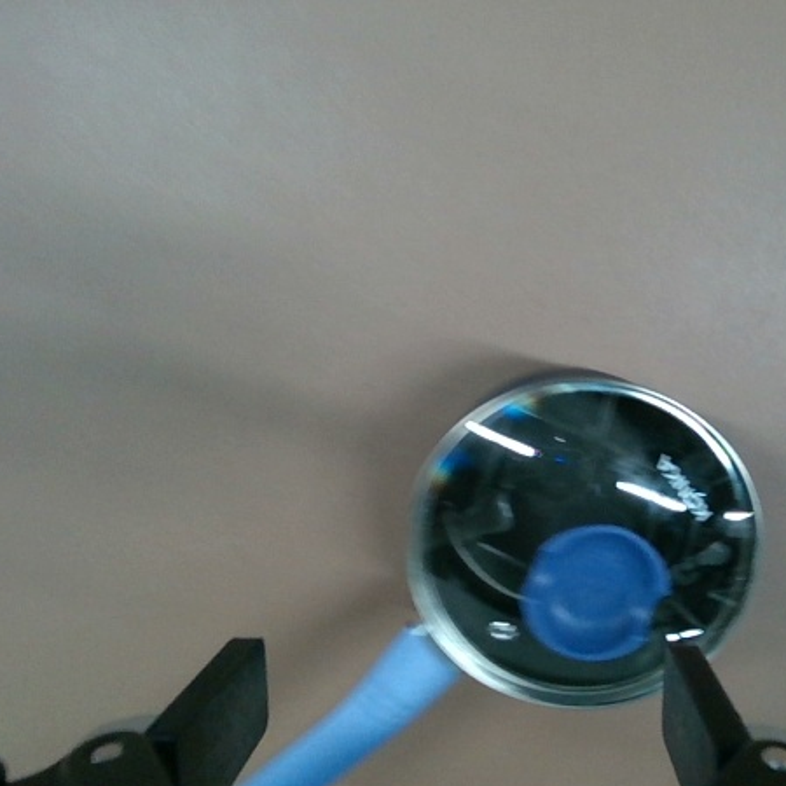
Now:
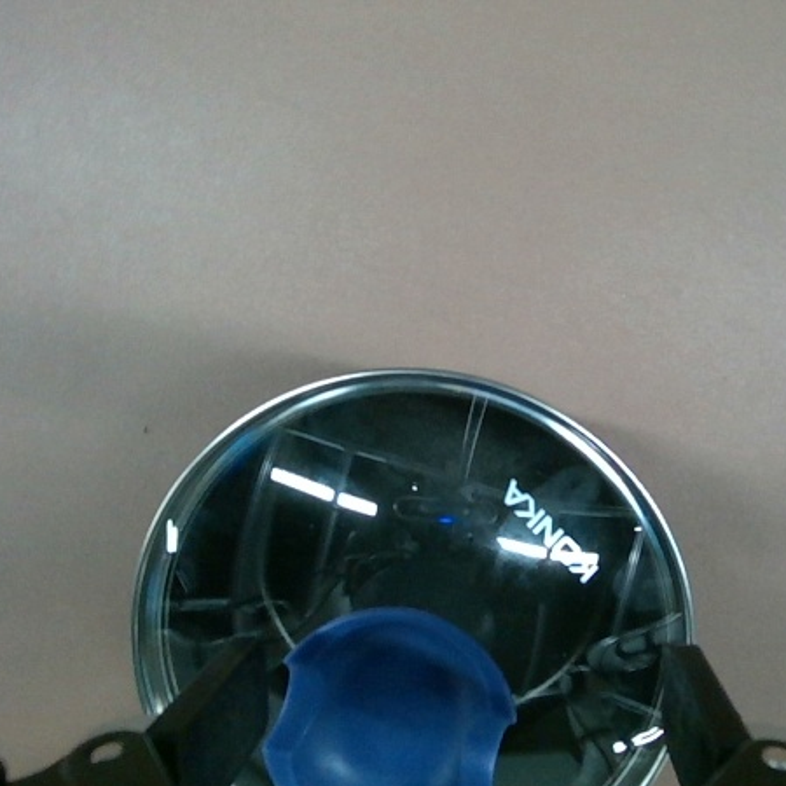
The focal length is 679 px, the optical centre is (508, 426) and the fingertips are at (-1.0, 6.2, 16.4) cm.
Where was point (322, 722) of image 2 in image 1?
[554, 587]
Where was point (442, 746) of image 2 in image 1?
[619, 605]
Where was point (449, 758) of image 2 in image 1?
[622, 612]
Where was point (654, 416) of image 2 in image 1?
[737, 411]
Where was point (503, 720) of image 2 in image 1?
[661, 598]
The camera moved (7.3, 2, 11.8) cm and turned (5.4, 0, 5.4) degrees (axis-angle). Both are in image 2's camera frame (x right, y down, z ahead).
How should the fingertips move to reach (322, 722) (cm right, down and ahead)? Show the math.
In image 1: (554, 587)
Lens distortion: small
With the camera's turn undone = (554, 587) rotated by (-5.4, 0, -5.4) degrees = (574, 651)
Disparity in x = 574 - 322 = 252 px
Pixels from centre = 574 - 508 = 66 px
Depth = (focal length * move right - pixels from centre * move ahead) / disparity = (679 * 7.3 - 66 * 11.8) / 252 = (4956.7 - 778.8) / 252 = 4177.9 / 252 = 16.6 cm
Right of the camera = (x - centre x) * depth / focal length = (322 - 508) * 16.6 / 679 = -4.5 cm
Down from the camera = (y - centre y) * depth / focal length = (722 - 426) * 16.6 / 679 = 7.2 cm
Offset = (right, down, depth) - fingertips = (-4.5, 7.2, 16.6) - (-1.0, 6.2, 16.4) = (-3.5, 1.0, 0.2) cm
Between the fingers? maybe
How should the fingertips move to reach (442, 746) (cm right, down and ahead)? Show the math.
In image 1: (619, 605)
Lens distortion: small
With the camera's turn undone = (619, 605) rotated by (-5.4, 0, -5.4) degrees = (642, 664)
Disparity in x = 642 - 442 = 200 px
Pixels from centre = 642 - 508 = 134 px
Depth = (focal length * move right - pixels from centre * move ahead) / disparity = (679 * 7.3 - 134 * 11.8) / 200 = (4956.7 - 1581.2) / 200 = 3375.5 / 200 = 16.9 cm
Right of the camera = (x - centre x) * depth / focal length = (442 - 508) * 16.9 / 679 = -1.6 cm
Down from the camera = (y - centre y) * depth / focal length = (746 - 426) * 16.9 / 679 = 8.0 cm
Offset = (right, down, depth) - fingertips = (-1.6, 8.0, 16.9) - (-1.0, 6.2, 16.4) = (-0.6, 1.8, 0.5) cm
Between the fingers? no
